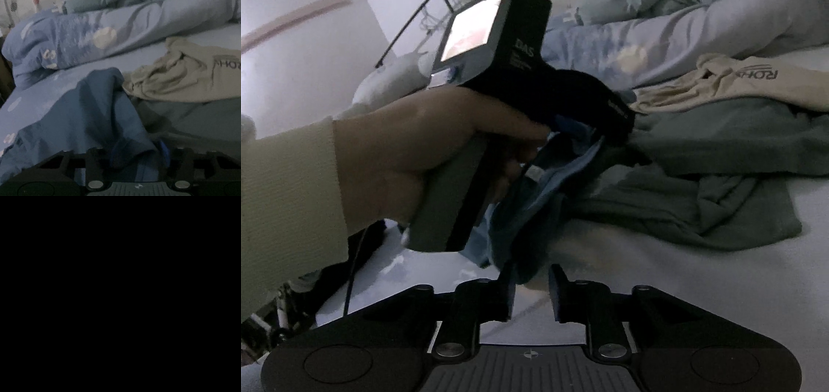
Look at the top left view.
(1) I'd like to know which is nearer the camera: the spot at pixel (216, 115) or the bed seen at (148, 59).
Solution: spot at pixel (216, 115)
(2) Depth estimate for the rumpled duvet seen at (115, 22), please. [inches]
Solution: 16.6
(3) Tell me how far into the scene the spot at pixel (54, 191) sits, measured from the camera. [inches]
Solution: 2.0
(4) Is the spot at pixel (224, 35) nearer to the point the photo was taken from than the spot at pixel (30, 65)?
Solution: yes
